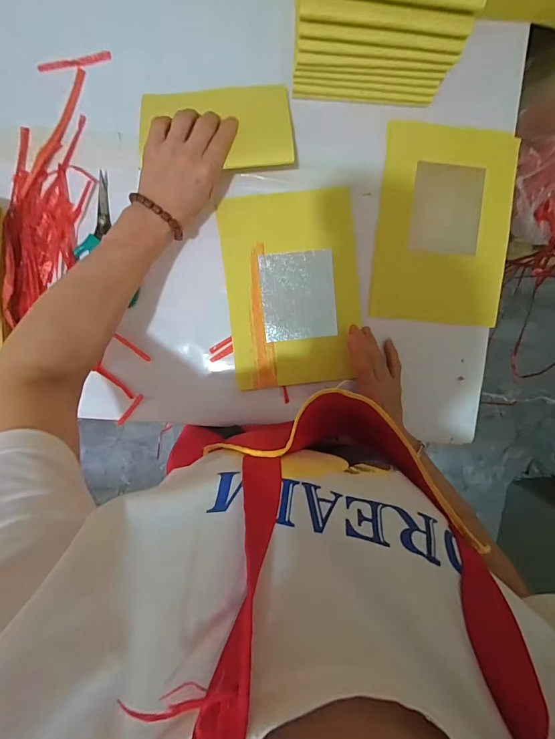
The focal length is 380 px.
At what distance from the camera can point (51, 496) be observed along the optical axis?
215 mm

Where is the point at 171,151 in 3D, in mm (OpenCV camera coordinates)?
(-102, -209, 360)

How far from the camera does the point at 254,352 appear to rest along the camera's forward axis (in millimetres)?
459

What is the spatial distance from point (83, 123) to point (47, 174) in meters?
0.073

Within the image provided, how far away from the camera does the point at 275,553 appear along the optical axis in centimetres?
20.1

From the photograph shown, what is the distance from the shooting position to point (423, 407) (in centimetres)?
48.4

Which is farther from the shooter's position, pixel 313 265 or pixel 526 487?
pixel 526 487

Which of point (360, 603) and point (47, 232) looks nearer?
point (360, 603)

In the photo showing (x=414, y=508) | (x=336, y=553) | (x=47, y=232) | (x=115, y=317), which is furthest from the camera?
(x=47, y=232)

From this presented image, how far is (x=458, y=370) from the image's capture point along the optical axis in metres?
0.483

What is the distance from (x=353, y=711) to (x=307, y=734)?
0.062 feet

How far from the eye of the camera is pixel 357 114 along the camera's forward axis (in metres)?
0.442

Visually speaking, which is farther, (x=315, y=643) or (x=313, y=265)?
(x=313, y=265)

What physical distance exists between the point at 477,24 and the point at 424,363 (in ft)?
1.342

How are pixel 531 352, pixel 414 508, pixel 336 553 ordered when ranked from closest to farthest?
pixel 336 553, pixel 414 508, pixel 531 352

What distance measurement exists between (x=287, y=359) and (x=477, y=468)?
51.99 inches

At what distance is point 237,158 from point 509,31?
36.3 centimetres

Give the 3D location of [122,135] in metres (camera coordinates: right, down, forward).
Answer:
(-0.181, -0.274, 0.440)

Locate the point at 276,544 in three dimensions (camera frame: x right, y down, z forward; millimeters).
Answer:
(-1, 95, 205)

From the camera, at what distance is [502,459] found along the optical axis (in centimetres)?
146.7

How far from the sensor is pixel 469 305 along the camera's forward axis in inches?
18.31

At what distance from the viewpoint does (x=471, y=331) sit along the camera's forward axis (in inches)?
18.62

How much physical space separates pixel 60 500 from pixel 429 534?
8.50 inches
